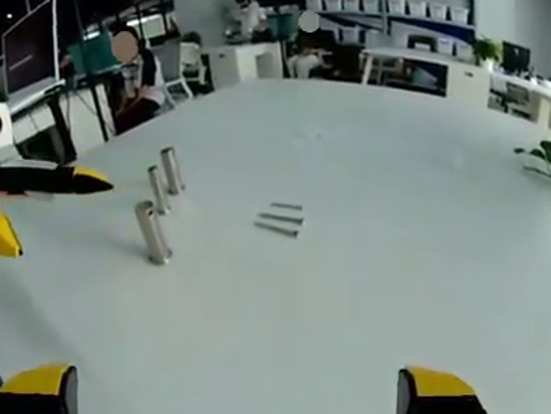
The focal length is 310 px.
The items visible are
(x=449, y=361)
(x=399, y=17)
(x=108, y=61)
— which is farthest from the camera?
(x=399, y=17)

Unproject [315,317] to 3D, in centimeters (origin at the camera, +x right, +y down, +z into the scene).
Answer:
(3.4, 8.7, 24.0)

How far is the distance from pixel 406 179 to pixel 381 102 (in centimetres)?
47.1

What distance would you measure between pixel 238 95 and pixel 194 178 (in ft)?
1.903

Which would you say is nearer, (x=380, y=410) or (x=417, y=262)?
(x=380, y=410)

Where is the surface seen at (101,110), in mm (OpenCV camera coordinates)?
(-1184, -710, 1883)

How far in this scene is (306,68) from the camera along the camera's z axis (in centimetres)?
418.7

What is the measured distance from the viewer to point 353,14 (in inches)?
174.38

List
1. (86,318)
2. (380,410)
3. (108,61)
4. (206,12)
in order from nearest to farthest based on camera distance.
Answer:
(380,410)
(86,318)
(108,61)
(206,12)

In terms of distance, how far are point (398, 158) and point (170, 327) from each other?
0.425 meters

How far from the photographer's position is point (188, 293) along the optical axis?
0.266m

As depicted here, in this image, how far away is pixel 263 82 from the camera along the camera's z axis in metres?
1.129

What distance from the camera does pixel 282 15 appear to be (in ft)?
11.670

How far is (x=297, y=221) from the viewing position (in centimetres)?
35.4

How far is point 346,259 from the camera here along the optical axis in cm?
29.7

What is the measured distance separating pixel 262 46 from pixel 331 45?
1392 mm

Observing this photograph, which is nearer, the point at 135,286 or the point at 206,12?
the point at 135,286

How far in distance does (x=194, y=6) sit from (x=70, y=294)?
6214 mm

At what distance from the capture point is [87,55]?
1496 mm

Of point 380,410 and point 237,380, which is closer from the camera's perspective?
point 380,410

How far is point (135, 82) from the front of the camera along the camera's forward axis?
6.961 ft

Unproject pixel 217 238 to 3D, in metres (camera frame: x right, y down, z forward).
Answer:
(-0.061, 0.034, 0.332)

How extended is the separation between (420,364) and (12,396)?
24.2 centimetres
